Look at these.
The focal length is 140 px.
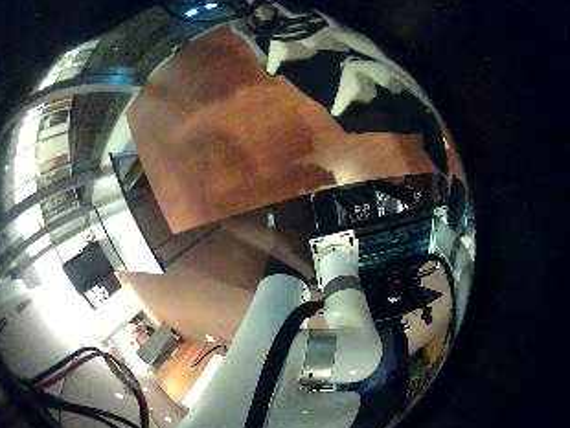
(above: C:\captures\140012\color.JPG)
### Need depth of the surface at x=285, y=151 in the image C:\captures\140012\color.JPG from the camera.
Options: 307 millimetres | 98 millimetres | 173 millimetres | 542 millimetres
307 millimetres

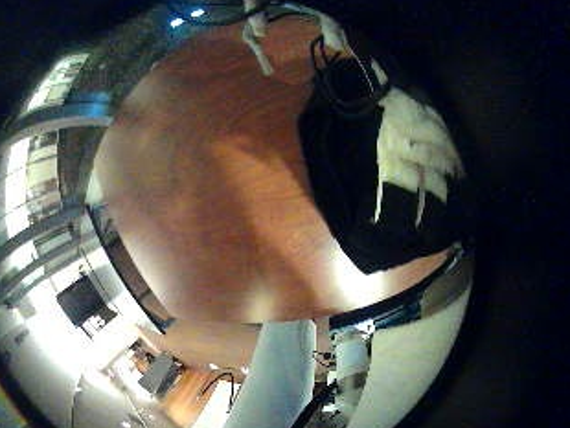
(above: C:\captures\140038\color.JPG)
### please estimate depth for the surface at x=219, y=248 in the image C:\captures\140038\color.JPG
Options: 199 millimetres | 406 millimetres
199 millimetres

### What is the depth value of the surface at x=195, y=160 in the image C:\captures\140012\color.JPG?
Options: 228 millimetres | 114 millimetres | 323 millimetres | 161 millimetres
323 millimetres

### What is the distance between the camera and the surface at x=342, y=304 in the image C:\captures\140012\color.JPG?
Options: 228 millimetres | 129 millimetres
228 millimetres

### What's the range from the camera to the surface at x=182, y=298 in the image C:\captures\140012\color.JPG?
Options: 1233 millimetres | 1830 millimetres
1830 millimetres

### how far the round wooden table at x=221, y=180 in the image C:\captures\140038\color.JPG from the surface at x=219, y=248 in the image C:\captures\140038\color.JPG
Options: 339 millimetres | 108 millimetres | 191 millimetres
108 millimetres

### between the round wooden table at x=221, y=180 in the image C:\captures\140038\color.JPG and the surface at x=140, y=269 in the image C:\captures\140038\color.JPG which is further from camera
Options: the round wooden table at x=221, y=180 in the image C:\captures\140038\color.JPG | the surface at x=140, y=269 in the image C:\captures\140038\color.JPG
the surface at x=140, y=269 in the image C:\captures\140038\color.JPG

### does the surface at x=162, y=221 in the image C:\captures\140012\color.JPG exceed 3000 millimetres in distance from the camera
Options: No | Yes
No

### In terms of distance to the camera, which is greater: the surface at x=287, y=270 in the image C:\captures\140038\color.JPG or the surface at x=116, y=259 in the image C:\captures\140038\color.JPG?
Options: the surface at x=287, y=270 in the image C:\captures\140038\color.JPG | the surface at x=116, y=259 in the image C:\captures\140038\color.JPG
the surface at x=116, y=259 in the image C:\captures\140038\color.JPG

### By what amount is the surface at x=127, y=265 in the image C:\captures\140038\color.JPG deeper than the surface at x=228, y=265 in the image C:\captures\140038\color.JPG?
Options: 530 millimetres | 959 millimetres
959 millimetres

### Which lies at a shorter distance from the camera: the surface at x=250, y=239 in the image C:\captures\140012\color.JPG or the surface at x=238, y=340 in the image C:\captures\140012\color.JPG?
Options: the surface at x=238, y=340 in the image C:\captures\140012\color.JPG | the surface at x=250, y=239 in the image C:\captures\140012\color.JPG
the surface at x=238, y=340 in the image C:\captures\140012\color.JPG

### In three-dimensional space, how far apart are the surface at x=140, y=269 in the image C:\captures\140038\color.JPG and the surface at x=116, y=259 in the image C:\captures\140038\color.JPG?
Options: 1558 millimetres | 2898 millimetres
2898 millimetres

